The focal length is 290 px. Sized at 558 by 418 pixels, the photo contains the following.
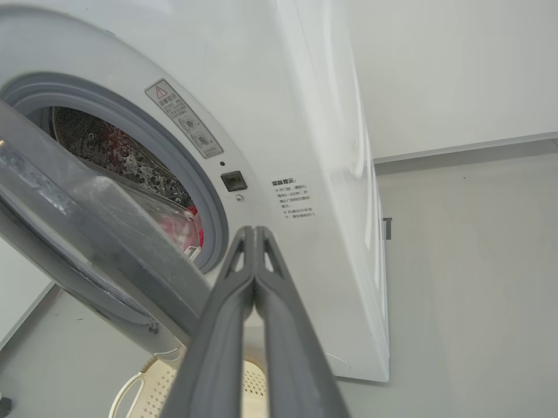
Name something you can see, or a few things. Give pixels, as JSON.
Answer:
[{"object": "washing machine door", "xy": [45, 197]}]

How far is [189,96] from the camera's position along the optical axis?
0.197 metres

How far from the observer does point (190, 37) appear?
0.566ft

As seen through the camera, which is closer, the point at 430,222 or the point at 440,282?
the point at 440,282

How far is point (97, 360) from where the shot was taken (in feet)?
2.108

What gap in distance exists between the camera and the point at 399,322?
56.4 centimetres

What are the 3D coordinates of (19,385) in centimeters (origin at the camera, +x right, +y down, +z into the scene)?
(-65.4, 45.3, 62.9)

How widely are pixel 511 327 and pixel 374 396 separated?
258 millimetres

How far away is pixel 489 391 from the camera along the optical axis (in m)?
0.451

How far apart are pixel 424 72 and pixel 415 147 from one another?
0.172 m

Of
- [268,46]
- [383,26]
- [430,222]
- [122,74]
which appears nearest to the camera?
[268,46]

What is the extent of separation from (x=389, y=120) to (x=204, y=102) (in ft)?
1.962

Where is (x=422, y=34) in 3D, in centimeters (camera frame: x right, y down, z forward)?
(27.1, -33.2, 57.4)

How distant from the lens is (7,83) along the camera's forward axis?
229 millimetres

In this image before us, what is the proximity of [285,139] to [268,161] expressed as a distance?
0.074ft

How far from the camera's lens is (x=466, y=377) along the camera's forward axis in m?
0.471

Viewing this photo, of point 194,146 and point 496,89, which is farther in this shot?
point 496,89

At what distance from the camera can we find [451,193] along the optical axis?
80.4cm
